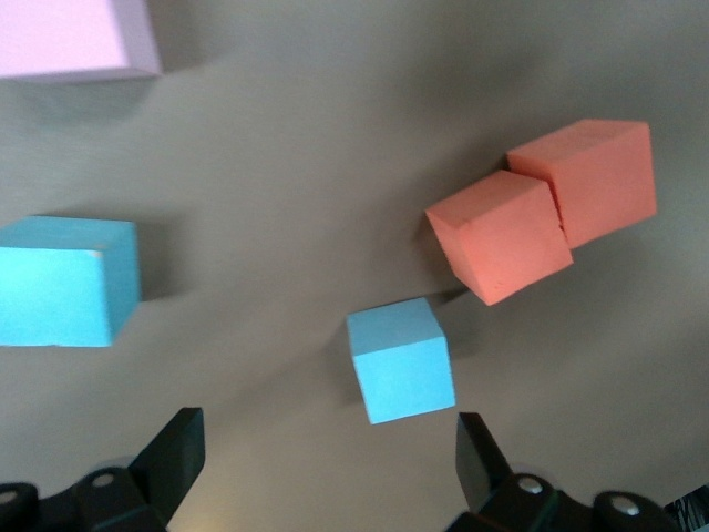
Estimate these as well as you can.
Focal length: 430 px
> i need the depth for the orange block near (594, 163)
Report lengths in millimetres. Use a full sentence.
Along the camera's viewing axis, the orange block near (594, 163) is 253 millimetres out.
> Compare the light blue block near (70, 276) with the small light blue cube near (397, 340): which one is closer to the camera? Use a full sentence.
Of the light blue block near (70, 276) and the small light blue cube near (397, 340), the lower depth value goes to the light blue block.
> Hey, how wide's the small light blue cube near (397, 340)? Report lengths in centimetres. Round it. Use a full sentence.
The estimated width of the small light blue cube near (397, 340) is 6 centimetres.
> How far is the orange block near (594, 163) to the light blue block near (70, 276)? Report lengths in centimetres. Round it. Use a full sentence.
The straight-line distance between the orange block near (594, 163) and the light blue block near (70, 276) is 30 centimetres.
